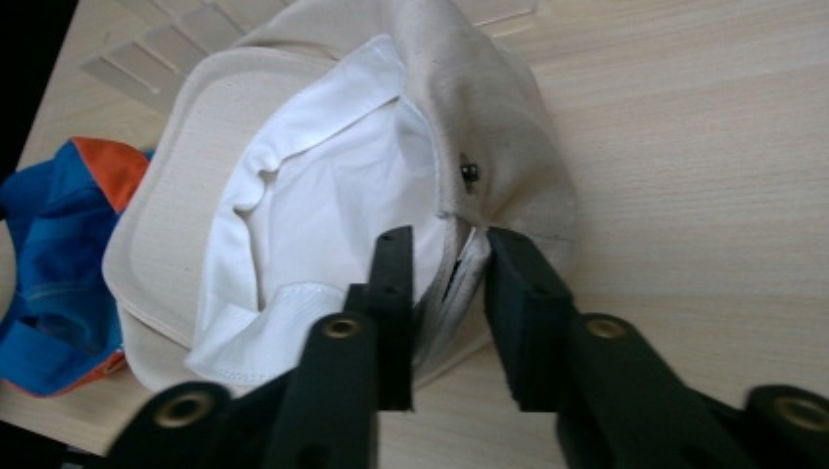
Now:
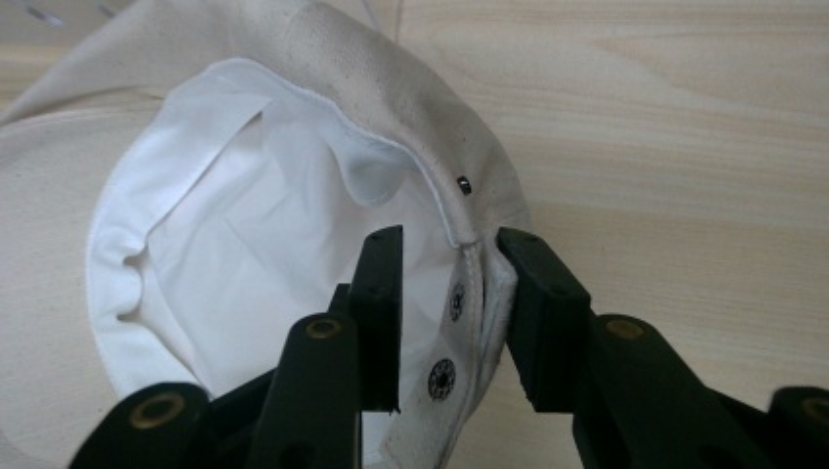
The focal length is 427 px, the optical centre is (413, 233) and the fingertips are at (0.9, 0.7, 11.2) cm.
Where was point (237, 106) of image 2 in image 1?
[384, 83]
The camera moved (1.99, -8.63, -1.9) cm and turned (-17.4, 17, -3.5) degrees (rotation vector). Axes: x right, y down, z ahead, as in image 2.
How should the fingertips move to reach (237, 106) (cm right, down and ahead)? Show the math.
Match in image 1: (384, 83)
Lens distortion: small
Without the rotation = (384, 83) rotated by (17.4, -17, 3.5) degrees = (247, -112)
Disparity in y = -112 - 106 = -218 px
Pixels from centre = -112 - 233 = -345 px
Depth = (focal length * move down - pixels from centre * move ahead) / disparity = (427 * (-8.63) - (-345) * (-1.9)) / (-218) = (-3685.01 - 655.5) / (-218) = -4340.51 / (-218) = 19.9 cm
Right of the camera = (x - centre x) * depth / focal length = (237 - 413) * 19.9 / 427 = -8.2 cm
Down from the camera = (y - centre y) * depth / focal length = (106 - 233) * 19.9 / 427 = -5.9 cm
Offset = (right, down, depth) - fingertips = (-8.2, -5.9, 19.9) - (0.9, 0.7, 11.2) = (-9.1, -6.6, 8.7) cm
Would closing now pinch that exact spot? no
